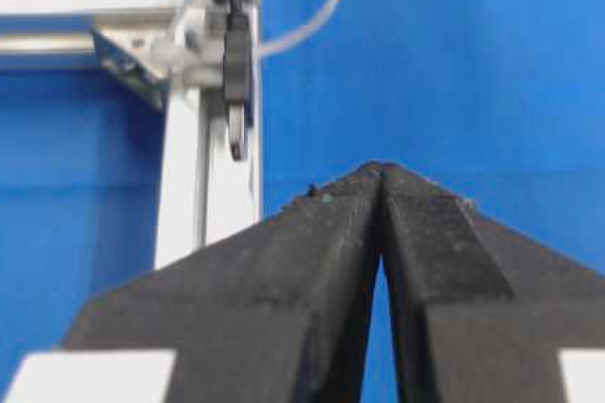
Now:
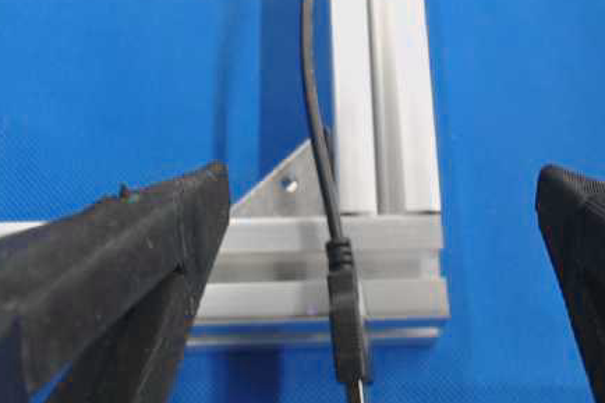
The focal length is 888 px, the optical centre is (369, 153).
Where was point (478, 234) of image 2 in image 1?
out of view
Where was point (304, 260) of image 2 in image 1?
out of view
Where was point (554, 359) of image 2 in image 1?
out of view
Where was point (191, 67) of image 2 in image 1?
out of view
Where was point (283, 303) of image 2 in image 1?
out of view
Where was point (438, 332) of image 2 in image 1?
out of view
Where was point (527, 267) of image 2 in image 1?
out of view
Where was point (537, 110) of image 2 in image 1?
out of view
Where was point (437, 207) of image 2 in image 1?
out of view
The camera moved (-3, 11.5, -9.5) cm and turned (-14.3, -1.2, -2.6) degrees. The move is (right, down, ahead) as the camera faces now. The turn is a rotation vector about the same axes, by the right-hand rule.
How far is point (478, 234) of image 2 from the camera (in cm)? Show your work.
In image 1: out of view, so can't triangulate
Depth by eye ≈ 27.9 cm
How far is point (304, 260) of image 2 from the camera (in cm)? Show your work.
In image 1: out of view, so can't triangulate
Depth by eye ≈ 24.8 cm
